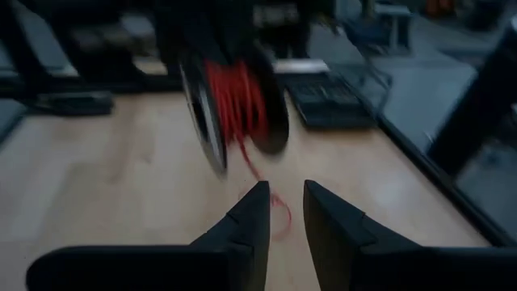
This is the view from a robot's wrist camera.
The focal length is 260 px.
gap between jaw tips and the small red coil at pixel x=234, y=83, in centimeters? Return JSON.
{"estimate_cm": 8.1}

